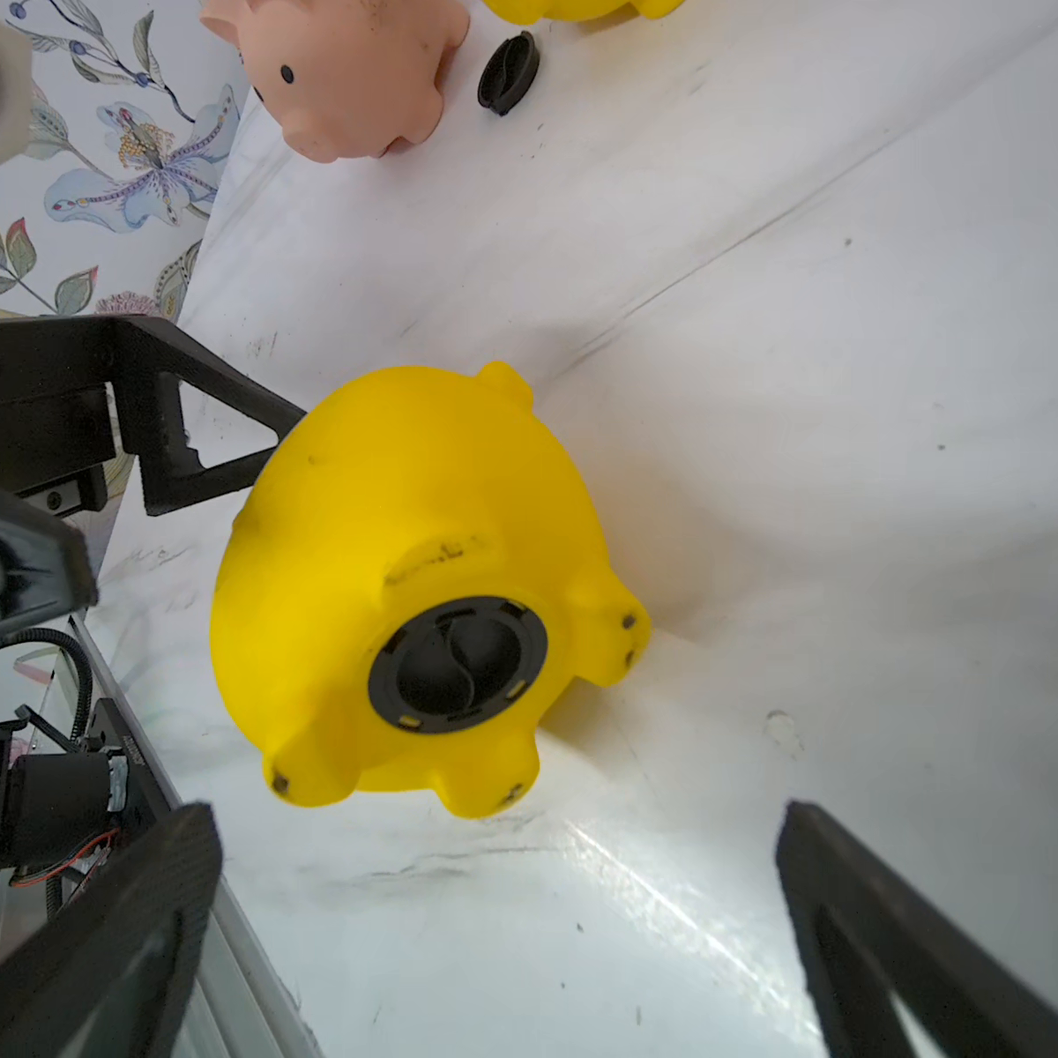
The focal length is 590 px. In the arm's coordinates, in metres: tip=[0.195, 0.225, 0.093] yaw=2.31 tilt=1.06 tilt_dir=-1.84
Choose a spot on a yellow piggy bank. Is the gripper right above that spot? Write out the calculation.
Yellow piggy bank: at (420, 597)
Going straight down, the gripper lands at: (718, 813)
Gap right in the picture ≈ -0.021 m
Gap up in the picture ≈ 0.041 m
Picture right, in the arm's axes = (cos(yaw), sin(yaw)) = (cos(2.31), sin(2.31)) = (-0.674, 0.739)
Picture up, in the arm's axes = (-sin(yaw), cos(yaw)) = (-0.739, -0.674)
Move = gap right · picture right + gap up · picture up = -0.021 · (-0.674, 0.739) + 0.041 · (-0.739, -0.674) = (-0.016, -0.043) m
Goal = tip + move = (0.195, 0.225) + (-0.016, -0.043) = (0.179, 0.182) m
Distance to move = √((-0.016)² + (-0.043)²) = 0.046 m
Lined up (within 0.02 m)? 0.046 ≥ 0.02, so no
